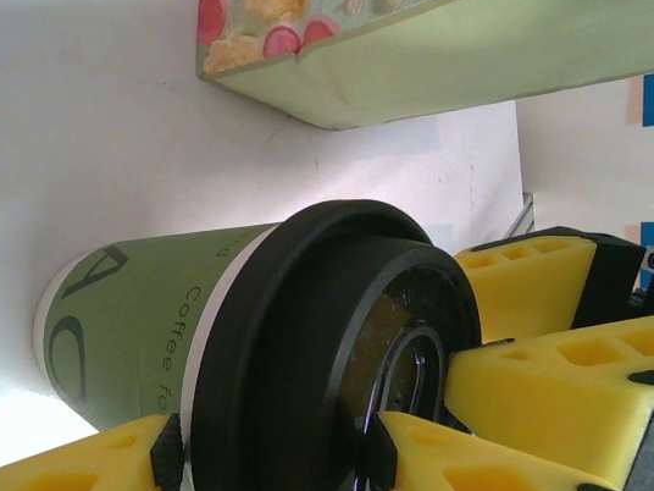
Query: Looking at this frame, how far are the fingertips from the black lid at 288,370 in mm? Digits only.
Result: 18
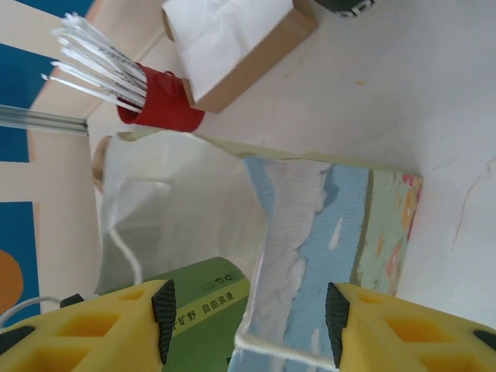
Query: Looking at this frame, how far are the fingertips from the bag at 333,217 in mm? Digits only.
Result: 93
